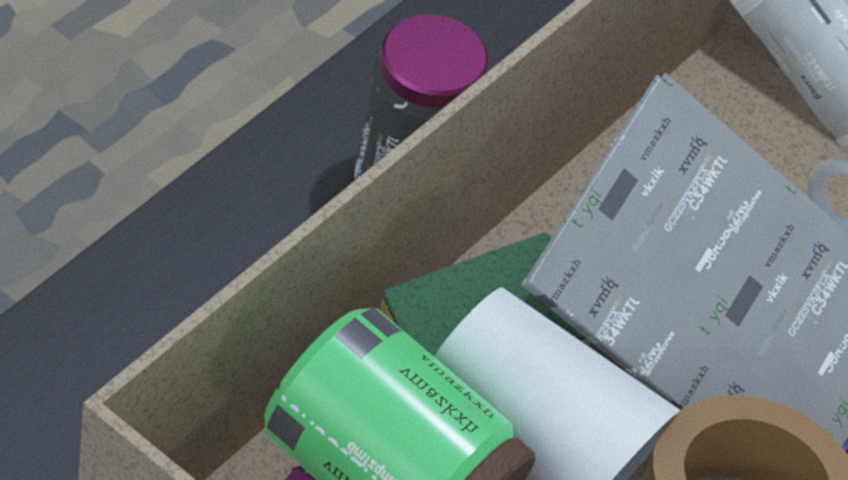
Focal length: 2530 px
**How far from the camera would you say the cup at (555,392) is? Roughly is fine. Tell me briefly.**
Roughly 1.3 m from the viewpoint.

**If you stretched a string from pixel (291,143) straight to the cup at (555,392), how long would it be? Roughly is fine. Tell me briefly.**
About 0.3 m.

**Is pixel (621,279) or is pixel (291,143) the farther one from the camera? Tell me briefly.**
Pixel (291,143), by depth.

